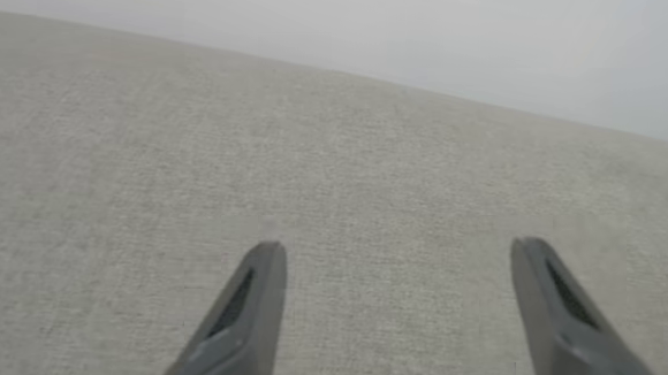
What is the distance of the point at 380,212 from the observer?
11.55 inches

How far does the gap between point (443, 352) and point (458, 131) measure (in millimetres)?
193

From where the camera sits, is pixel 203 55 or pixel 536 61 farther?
pixel 536 61

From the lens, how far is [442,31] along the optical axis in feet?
1.98

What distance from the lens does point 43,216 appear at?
0.26 m

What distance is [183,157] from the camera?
309mm

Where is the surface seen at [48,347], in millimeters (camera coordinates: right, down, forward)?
(-98, 56, 210)

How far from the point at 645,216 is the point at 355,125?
0.19m

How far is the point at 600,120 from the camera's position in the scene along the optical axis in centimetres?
66.8

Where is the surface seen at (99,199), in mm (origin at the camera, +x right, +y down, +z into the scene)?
(-106, 5, 273)

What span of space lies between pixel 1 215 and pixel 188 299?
0.09 meters

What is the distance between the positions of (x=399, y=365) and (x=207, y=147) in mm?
163

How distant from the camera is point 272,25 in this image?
601mm

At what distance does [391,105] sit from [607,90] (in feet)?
1.24

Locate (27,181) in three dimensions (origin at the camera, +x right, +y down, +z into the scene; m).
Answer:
(-0.140, -0.003, 0.277)

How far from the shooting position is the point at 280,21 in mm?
598

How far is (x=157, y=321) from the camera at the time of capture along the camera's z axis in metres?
0.22

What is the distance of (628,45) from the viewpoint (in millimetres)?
611

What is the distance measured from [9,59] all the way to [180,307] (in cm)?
24.1

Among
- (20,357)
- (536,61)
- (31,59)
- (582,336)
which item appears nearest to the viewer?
(582,336)

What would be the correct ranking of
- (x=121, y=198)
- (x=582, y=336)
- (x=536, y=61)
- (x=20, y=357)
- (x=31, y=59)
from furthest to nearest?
(x=536, y=61) > (x=31, y=59) > (x=121, y=198) > (x=20, y=357) > (x=582, y=336)

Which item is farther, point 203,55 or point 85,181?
point 203,55

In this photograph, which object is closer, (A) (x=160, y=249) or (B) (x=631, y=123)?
(A) (x=160, y=249)
